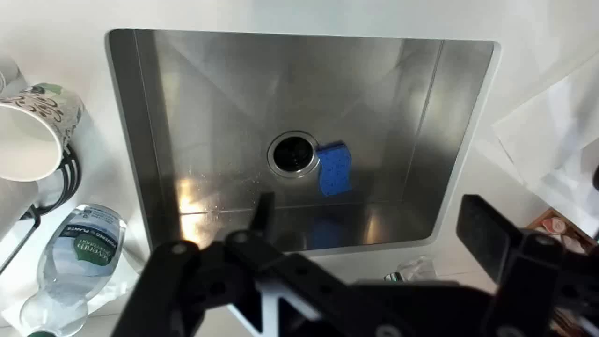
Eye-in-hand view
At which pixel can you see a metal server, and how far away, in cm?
no metal server in this image

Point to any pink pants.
no pink pants in this image

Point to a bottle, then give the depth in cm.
x=82, y=261, 44.2 cm

